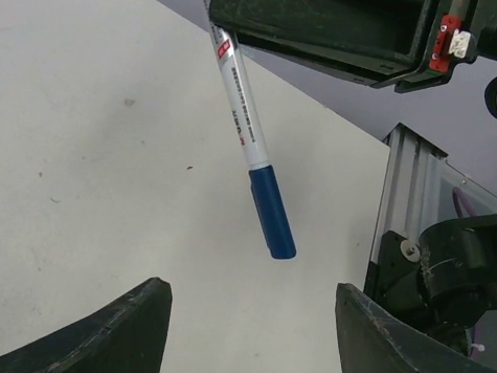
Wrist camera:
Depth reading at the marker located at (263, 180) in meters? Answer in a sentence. Seen from the camera, the marker located at (263, 180) lies at a depth of 0.195 metres.
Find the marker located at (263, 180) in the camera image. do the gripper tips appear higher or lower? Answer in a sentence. In the camera image, the gripper tips appear lower than the marker located at (263, 180).
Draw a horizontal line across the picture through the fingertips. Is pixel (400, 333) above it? No.
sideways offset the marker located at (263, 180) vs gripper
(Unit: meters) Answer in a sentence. For the fingers to line up with the marker located at (263, 180), the hand should shift 0.003 metres to the right.
